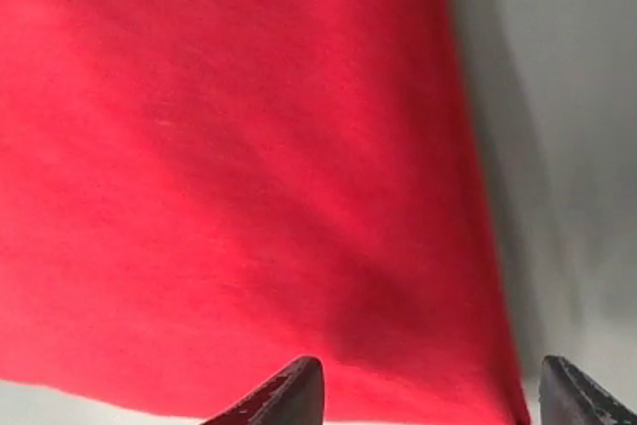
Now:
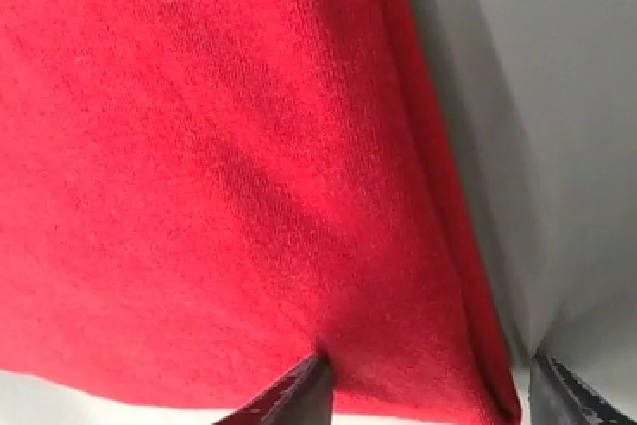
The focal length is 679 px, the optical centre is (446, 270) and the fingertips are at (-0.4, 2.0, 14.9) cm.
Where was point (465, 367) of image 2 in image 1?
[479, 378]
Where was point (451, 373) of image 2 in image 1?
[464, 382]
